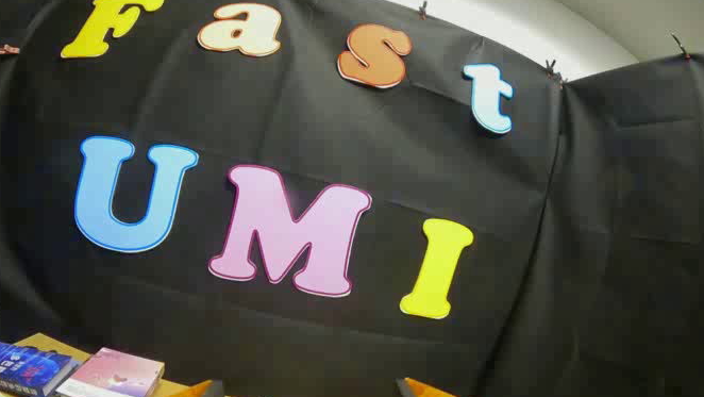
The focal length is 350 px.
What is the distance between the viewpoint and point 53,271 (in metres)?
0.702

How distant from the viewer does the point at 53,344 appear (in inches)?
24.93

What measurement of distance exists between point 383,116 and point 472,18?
75.5cm

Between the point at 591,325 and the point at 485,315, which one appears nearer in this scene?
the point at 591,325

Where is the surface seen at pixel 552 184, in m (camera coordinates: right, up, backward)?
(0.722, 0.082, -1.114)

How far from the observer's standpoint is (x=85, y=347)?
70.7 centimetres

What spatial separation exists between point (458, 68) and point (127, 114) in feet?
3.374

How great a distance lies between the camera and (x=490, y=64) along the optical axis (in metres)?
1.107

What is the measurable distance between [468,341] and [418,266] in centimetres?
32.3

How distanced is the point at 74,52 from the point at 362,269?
1228 mm

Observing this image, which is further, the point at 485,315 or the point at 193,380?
the point at 485,315

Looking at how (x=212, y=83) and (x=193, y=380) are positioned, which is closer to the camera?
(x=193, y=380)

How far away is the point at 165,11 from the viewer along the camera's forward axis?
86.3cm

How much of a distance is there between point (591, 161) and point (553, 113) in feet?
0.879

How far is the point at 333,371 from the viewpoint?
2.678ft

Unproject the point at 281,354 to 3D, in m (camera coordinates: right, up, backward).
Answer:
(-0.176, -0.455, -0.793)

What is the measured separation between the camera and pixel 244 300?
2.633ft

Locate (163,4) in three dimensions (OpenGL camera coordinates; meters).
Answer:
(-0.586, 0.779, -0.865)

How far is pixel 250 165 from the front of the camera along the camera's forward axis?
85.5cm

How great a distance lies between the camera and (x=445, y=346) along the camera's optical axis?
0.908 meters

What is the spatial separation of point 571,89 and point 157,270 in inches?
63.62
